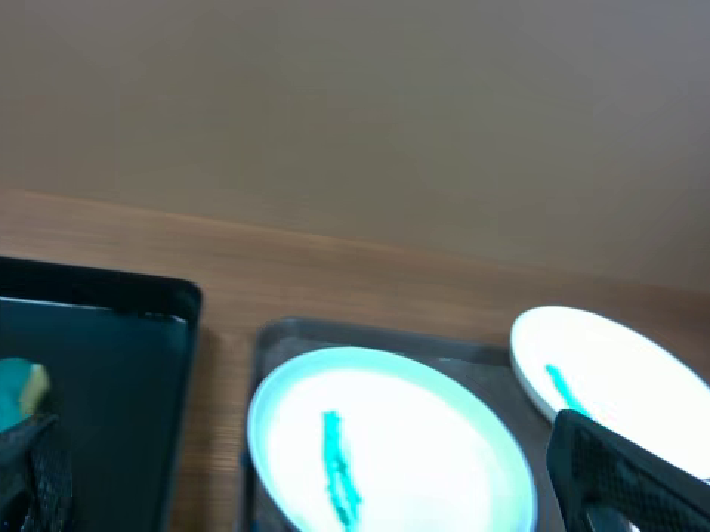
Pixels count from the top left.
**Forward gap along the approach axis between gripper tips and the tray near (99, 324)?
Options: 14.1 centimeters | 45.0 centimeters | 25.2 centimeters | 80.3 centimeters**
25.2 centimeters

**left or right to line up w/ the tray near (99, 324)?
Options: right | left**
left

